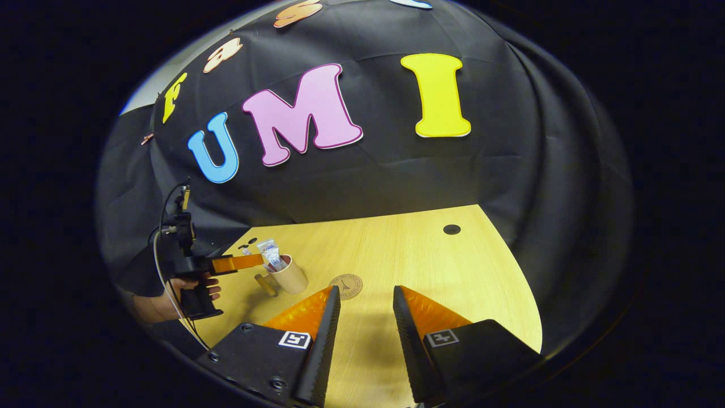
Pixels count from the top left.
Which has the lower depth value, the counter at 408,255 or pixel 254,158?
the counter at 408,255
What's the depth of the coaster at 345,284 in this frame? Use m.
around 0.421 m
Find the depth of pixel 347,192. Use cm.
around 65.9 cm
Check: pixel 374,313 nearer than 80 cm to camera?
yes
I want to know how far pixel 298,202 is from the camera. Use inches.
around 28.6 in
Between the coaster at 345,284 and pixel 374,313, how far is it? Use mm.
around 123 mm
